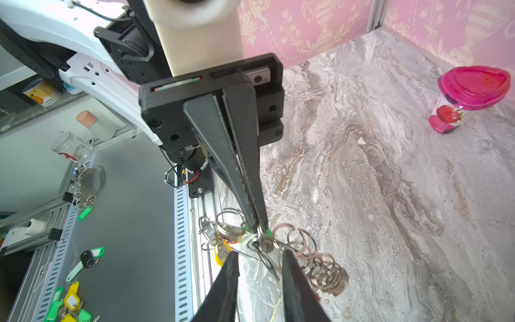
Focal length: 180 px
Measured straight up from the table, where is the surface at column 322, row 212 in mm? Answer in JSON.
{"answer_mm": 0}
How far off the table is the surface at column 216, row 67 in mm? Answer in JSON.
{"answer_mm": 350}
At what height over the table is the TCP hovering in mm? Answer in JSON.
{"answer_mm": 311}
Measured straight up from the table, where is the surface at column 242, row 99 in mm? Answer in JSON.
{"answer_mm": 343}
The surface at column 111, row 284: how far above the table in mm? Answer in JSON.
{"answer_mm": 0}
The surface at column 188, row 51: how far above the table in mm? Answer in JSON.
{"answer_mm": 367}
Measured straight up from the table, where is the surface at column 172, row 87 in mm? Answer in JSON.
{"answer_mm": 355}
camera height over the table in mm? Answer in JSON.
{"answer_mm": 414}
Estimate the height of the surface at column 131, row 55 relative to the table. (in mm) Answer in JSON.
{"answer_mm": 340}
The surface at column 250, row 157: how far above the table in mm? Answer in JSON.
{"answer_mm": 329}
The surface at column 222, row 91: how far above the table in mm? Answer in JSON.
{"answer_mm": 347}
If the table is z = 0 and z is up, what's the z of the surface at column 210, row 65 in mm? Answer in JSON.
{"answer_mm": 353}
